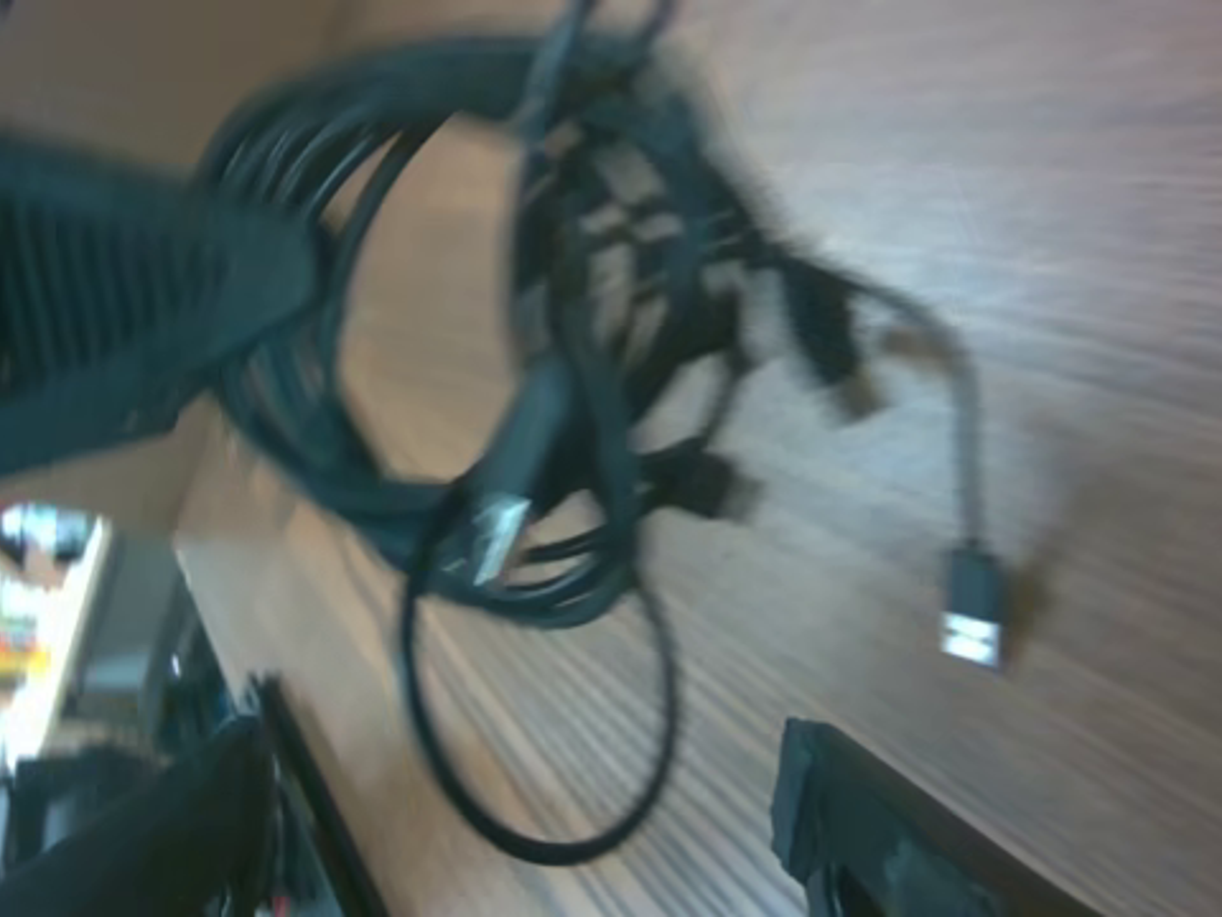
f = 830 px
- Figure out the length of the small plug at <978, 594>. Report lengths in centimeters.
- 3.0 cm
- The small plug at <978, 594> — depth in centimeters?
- 21.6 cm
